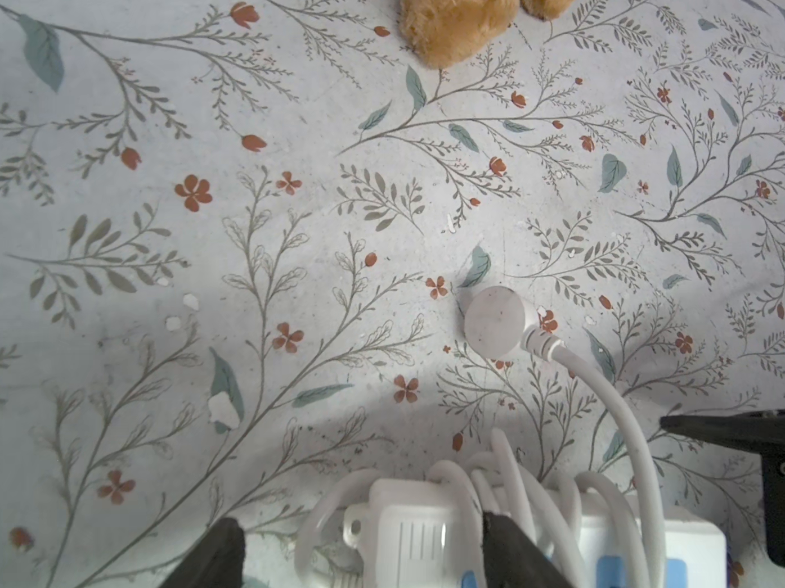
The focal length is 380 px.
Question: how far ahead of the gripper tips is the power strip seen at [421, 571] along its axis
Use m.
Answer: 0.016 meters

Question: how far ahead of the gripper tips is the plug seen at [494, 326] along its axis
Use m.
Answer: 0.106 meters

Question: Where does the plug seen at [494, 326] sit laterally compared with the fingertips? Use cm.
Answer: Right: 6.1 centimeters

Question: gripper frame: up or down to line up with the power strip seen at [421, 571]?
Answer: Down

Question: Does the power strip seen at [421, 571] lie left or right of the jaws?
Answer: Right

